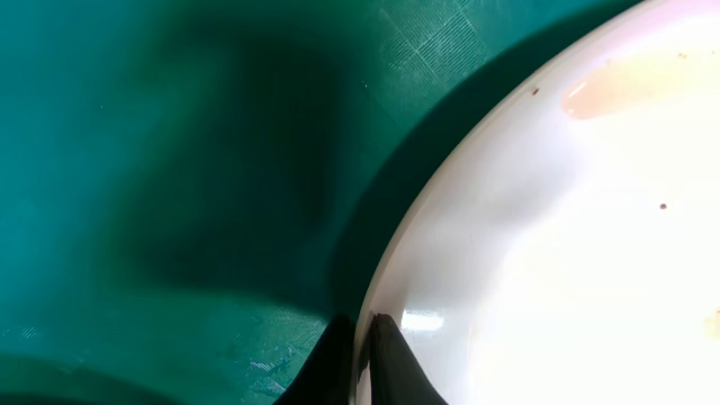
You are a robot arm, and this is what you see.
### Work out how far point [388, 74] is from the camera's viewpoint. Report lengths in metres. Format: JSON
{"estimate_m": 0.082}

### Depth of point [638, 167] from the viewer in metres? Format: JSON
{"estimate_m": 0.092}

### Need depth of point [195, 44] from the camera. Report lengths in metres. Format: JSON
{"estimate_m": 0.077}

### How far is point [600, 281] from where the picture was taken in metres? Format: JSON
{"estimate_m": 0.102}

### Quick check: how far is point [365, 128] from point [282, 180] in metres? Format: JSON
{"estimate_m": 0.023}

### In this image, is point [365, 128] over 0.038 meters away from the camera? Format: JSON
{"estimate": true}

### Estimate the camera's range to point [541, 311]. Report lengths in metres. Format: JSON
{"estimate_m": 0.104}

